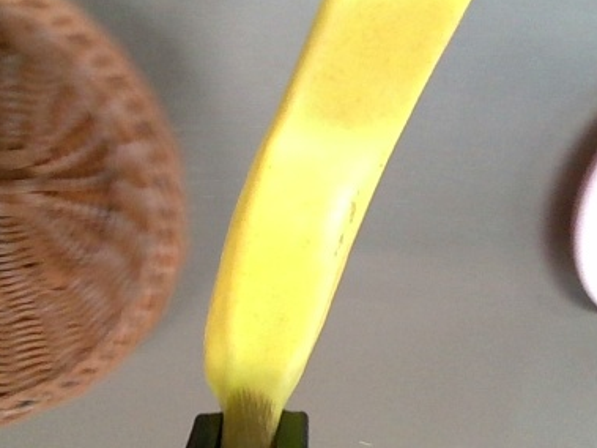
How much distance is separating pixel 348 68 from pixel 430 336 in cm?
35.5

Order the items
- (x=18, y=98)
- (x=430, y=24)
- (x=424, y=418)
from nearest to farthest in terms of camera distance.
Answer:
(x=430, y=24), (x=18, y=98), (x=424, y=418)

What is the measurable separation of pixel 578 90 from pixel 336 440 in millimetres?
312

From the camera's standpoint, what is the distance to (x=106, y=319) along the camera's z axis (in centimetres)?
32.3

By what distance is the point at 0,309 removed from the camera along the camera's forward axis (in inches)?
13.81

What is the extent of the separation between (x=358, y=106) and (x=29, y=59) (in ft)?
0.76

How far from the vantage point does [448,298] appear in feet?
1.48

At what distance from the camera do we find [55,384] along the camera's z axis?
0.32 m

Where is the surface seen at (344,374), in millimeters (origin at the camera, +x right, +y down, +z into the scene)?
(34, 112, 456)

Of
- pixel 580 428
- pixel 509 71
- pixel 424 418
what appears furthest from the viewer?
pixel 580 428

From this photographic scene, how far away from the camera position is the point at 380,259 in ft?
1.40

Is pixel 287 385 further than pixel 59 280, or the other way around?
pixel 59 280

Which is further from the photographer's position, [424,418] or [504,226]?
[424,418]

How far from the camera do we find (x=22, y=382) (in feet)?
1.07

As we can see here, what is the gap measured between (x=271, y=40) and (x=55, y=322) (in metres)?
0.20

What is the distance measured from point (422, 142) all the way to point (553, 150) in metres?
0.10

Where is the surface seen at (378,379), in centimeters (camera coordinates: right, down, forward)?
(6.1, 11.8, 46.6)

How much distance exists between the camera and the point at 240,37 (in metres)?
0.35

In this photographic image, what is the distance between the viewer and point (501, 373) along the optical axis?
493mm

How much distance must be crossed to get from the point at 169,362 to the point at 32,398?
0.11 m

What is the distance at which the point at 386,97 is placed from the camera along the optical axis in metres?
0.14

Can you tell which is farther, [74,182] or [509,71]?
[509,71]

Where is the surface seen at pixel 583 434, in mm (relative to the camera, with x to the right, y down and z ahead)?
(255, 188, 544)
